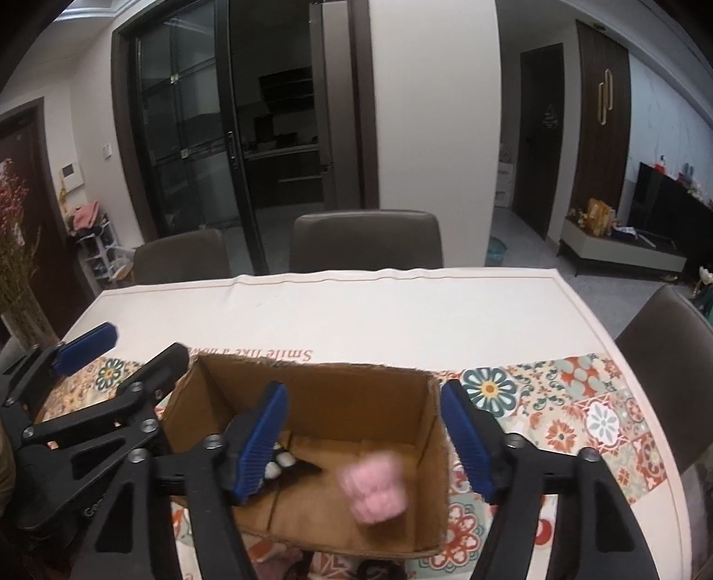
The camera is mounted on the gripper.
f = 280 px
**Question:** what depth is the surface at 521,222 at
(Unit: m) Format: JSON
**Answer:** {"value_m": 2.84}

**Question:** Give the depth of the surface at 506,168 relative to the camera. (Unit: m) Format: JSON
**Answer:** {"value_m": 2.93}

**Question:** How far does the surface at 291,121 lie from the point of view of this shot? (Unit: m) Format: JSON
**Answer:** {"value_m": 3.09}

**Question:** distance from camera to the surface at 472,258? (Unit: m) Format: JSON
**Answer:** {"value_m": 1.50}

